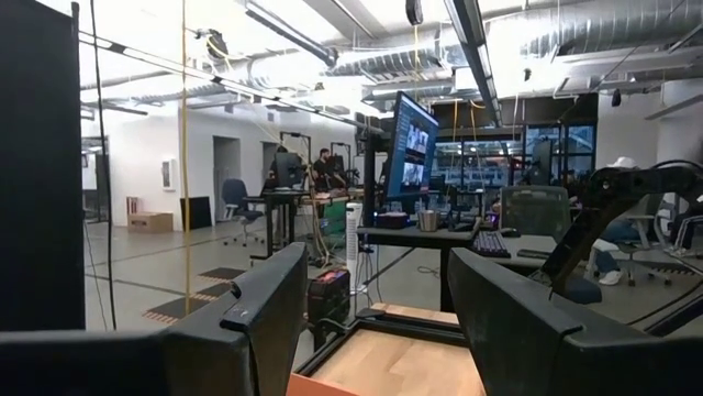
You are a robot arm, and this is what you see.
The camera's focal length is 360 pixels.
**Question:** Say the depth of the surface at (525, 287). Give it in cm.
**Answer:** 7.7 cm

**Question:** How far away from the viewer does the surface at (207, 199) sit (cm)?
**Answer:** 612.4 cm

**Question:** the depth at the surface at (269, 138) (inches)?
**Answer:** 245.3 in

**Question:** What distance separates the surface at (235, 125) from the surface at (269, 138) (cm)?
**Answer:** 61.5 cm

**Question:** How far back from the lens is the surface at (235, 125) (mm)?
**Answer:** 6166 mm

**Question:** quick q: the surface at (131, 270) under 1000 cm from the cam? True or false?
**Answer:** true

